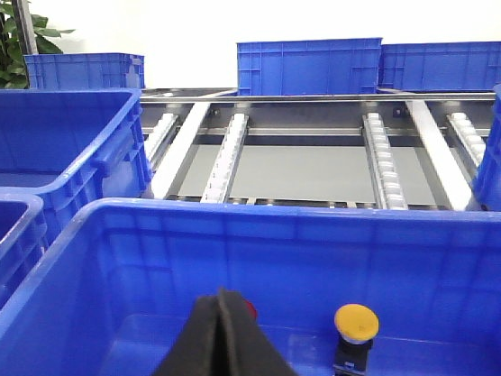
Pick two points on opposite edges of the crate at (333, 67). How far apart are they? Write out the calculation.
Real span ≈ 42.4 cm
Opposite edges: (238, 68), (377, 65)
Apparent span = √((377 − 238)² + (68 − 65)²) = 139 px
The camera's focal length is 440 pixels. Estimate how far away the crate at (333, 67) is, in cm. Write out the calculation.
Depth = focal length × real span ÷ apparent span = 440 × 42.4 ÷ 139 = 134.2 cm
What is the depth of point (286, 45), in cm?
137.7
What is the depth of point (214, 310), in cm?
10.1
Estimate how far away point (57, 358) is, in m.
0.39
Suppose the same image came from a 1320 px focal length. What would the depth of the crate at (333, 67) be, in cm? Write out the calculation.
Depth = focal length × real span ÷ apparent span = 1320 × 42.4 ÷ 139 = 402.6 cm
